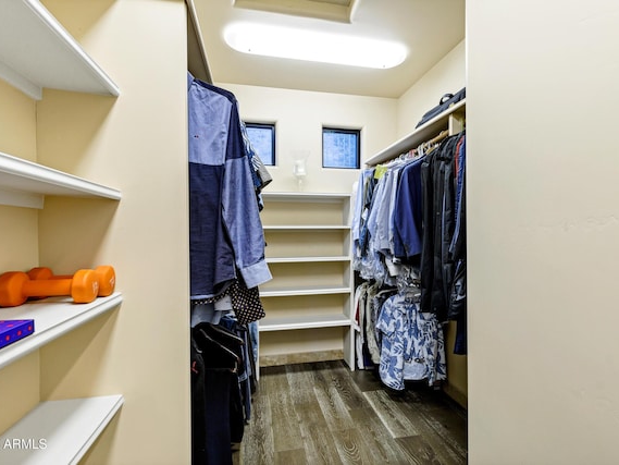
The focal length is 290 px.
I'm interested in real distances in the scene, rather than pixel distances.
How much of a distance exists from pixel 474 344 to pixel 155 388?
42.1 inches

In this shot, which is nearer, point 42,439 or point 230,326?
point 42,439

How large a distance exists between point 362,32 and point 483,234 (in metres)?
1.83

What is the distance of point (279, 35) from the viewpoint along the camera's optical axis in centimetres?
207

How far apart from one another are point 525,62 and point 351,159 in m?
2.46

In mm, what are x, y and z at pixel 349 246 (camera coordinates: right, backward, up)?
(388, -2765, -135)

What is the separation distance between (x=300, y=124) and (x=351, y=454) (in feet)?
8.72

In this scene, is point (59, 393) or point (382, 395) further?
point (382, 395)

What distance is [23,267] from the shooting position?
0.90m

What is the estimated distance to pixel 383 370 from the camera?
2120 mm

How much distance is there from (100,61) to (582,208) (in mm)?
1432

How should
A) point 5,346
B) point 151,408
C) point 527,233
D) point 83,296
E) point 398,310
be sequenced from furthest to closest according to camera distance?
point 398,310
point 151,408
point 83,296
point 527,233
point 5,346

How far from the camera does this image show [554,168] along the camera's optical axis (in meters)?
0.62

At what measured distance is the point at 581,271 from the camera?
57 cm

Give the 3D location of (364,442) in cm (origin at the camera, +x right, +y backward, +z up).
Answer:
(32, -168, -122)

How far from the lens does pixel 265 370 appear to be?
104 inches

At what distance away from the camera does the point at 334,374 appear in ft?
8.37

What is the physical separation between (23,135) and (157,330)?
2.40 feet

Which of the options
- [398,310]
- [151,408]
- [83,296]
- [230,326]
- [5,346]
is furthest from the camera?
[398,310]

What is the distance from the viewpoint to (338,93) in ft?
9.58

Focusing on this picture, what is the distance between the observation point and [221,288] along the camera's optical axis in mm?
1172

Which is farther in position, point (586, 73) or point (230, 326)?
point (230, 326)

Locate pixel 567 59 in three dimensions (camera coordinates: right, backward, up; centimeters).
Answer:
(54, -59, 36)
